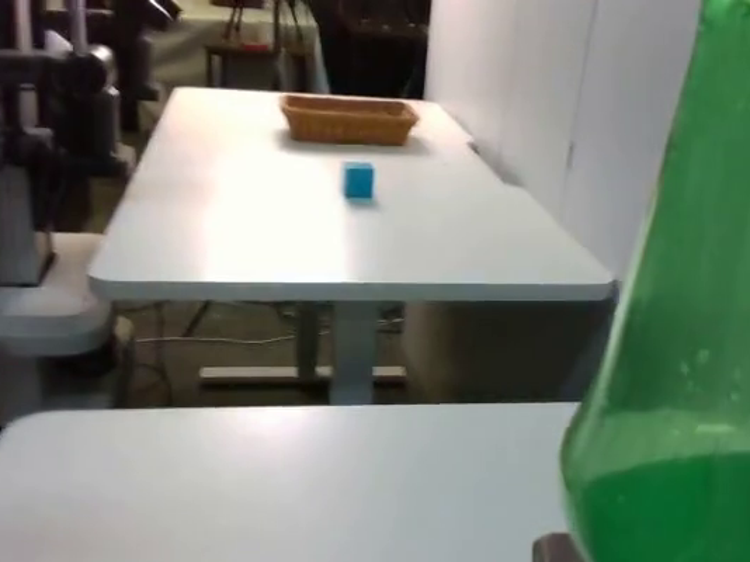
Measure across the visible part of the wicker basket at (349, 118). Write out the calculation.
Real size ≈ 28.5 cm
Edge pixels: (286, 117), (413, 124)
Size in the image = √((413 − 286)² + (124 − 117)²) = 127 px
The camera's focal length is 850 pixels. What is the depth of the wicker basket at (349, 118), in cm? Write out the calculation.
Distance from the camera = focal length × real size ÷ size in the image = 850 × 28.5 ÷ 127 = 190.7 cm
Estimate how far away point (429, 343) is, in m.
2.02
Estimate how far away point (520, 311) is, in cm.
143.4
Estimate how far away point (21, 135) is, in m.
1.16
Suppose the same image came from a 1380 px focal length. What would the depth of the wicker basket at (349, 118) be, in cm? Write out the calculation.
Distance from the camera = focal length × real size ÷ size in the image = 1380 × 28.5 ÷ 127 = 309.7 cm
